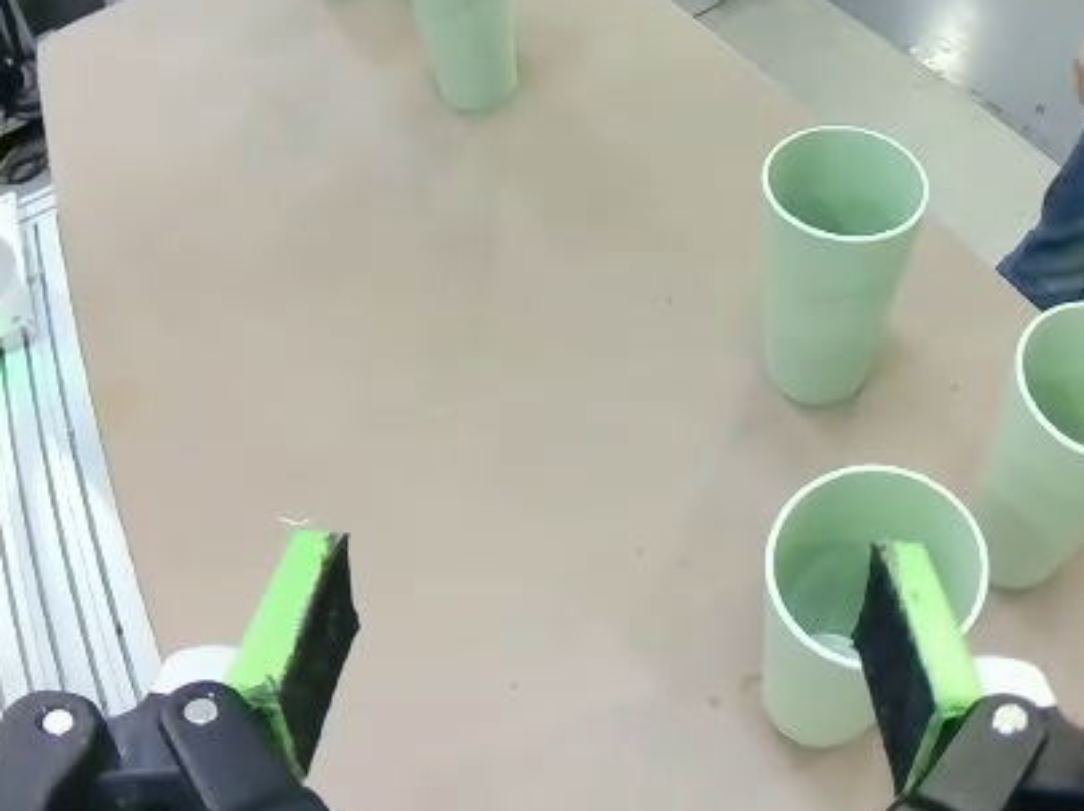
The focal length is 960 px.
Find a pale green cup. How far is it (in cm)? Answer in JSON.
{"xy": [844, 188], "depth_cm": 52.5}
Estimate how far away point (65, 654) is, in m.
0.658
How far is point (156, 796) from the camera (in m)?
0.084
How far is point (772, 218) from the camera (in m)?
0.483
